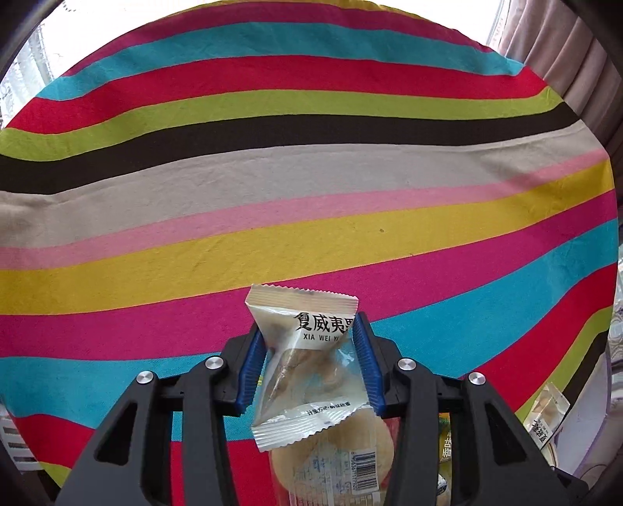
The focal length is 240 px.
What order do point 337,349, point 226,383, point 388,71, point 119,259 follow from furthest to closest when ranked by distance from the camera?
point 388,71 > point 119,259 > point 337,349 > point 226,383

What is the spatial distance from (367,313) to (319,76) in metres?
0.282

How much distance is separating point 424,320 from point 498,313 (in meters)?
0.087

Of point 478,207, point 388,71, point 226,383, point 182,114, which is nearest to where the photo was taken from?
point 226,383

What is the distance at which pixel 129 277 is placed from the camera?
160mm

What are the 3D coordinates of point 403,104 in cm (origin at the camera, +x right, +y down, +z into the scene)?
(12.0, -20.5, 25.2)

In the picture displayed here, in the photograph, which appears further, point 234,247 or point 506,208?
point 506,208

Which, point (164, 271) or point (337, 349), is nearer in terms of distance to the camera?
point (337, 349)

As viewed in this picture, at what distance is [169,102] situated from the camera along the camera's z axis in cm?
19.3

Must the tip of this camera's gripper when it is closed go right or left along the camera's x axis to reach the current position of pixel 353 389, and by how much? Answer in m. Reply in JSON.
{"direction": "right", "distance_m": 0.019}

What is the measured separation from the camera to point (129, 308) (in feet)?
0.499

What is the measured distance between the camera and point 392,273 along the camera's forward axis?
18.2 centimetres

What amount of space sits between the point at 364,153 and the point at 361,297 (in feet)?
0.486

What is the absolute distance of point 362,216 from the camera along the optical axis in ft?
0.660

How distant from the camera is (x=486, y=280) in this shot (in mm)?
184

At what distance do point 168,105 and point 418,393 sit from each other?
0.318m

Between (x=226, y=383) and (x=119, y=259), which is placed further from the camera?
(x=119, y=259)

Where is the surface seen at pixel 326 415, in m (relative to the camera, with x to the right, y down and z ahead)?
(0.006, 0.070, 0.091)

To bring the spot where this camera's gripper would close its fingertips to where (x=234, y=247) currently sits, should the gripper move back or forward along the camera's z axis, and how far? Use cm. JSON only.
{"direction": "forward", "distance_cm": 5.0}

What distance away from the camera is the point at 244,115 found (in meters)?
0.214

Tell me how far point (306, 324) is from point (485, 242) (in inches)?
8.40

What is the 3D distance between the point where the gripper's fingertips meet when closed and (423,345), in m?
0.093

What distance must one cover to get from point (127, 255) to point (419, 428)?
228 millimetres

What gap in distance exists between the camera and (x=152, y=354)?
143 mm

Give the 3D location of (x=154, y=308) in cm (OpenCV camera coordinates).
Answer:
(-12.4, 3.9, 15.6)

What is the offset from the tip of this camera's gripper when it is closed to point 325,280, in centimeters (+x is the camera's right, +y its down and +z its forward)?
(1.0, -1.9, 4.7)

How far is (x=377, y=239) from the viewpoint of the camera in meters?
0.194
